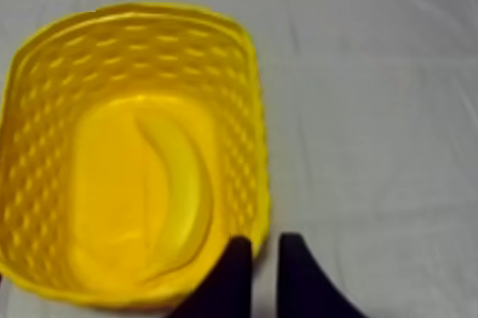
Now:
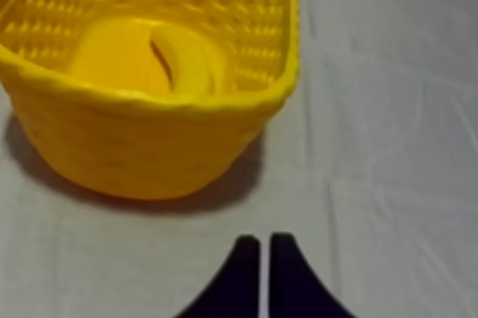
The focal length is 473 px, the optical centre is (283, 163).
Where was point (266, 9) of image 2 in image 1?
[234, 71]
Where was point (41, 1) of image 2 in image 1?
[23, 158]
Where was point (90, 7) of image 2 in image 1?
[70, 110]
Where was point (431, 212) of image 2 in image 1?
[434, 230]
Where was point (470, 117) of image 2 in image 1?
[471, 96]
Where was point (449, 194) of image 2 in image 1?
[452, 202]
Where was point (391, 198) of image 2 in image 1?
[393, 228]
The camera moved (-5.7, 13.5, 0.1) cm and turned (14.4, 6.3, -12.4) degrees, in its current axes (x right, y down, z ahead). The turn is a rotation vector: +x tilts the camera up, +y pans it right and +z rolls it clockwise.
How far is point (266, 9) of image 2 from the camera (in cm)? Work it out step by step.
Same point in image 1: (234, 71)
Lens distortion: too large to triangulate
Estimated depth ≈ 36.3 cm
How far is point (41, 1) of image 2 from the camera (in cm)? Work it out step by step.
Same point in image 1: (23, 158)
Lens distortion: too large to triangulate
Estimated depth ≈ 27.6 cm
